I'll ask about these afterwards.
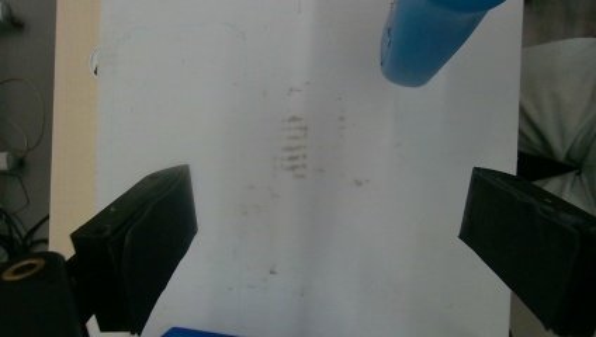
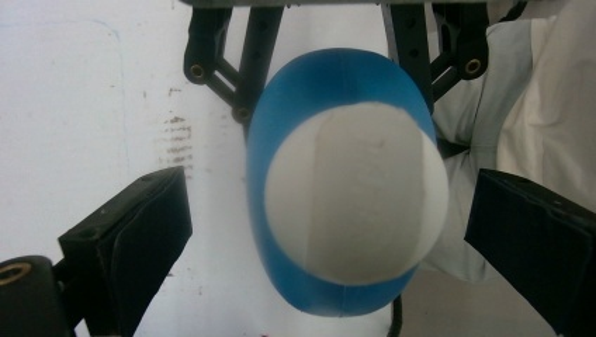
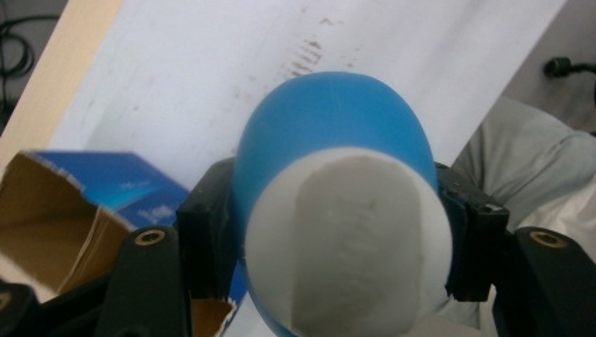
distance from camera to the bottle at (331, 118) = 7.8 centimeters
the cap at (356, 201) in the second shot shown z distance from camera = 4.9 centimeters
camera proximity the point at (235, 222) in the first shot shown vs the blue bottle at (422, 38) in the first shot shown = the blue bottle at (422, 38) in the first shot shown
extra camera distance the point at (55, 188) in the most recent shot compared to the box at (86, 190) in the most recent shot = 7.0 centimeters
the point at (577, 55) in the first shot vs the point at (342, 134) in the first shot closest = the point at (342, 134) in the first shot
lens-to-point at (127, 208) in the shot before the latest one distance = 8.1 centimeters
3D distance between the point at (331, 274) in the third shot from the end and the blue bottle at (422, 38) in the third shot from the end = 26.9 centimeters
